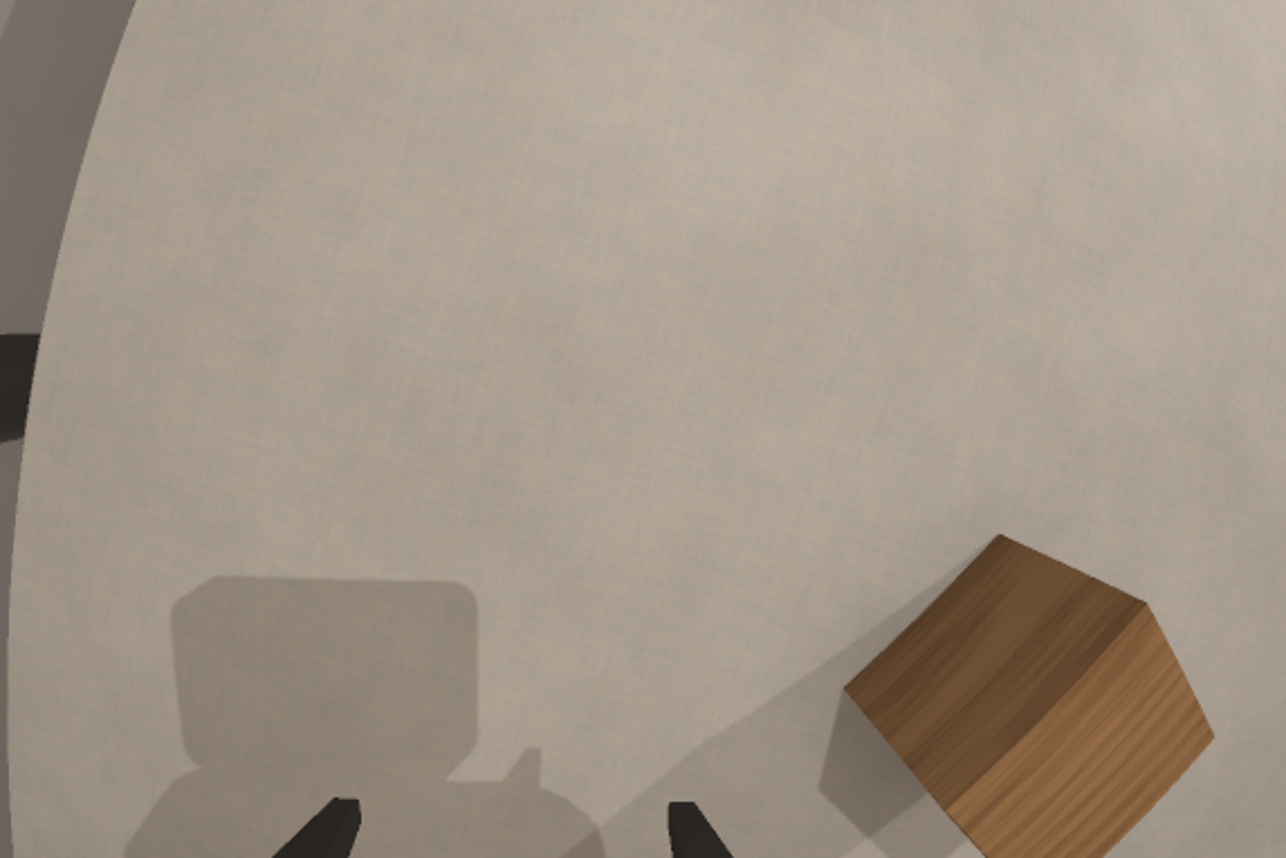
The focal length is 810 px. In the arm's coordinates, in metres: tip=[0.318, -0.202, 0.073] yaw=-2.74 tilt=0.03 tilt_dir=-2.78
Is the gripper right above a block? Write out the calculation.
Block: at (1035, 713)
Spot straight below the gripper: (529, 580)
Gap right in the picture ~ 0.123 m
Gap up in the picture ~ -0.017 m
Picture right, in the arm's axes = (cos(yaw), sin(yaw)) = (cos(-2.74), sin(-2.74)) = (-0.920, -0.391)
Picture up, in the arm's axes = (-sin(yaw), cos(yaw)) = (0.391, -0.920)
Move = gap right * picture right + gap up * picture up = 0.123 * (-0.920, -0.391) + (-0.017) * (0.391, -0.920) = (-0.120, -0.032) m
Target = tip + move = (0.318, -0.202) + (-0.120, -0.032) = (0.198, -0.234) m
Distance to move = sqrt((-0.120)**2 + (-0.032)**2) = 0.124 m
Lined up (within 0.02 m)? 0.124 >= 0.02, so no
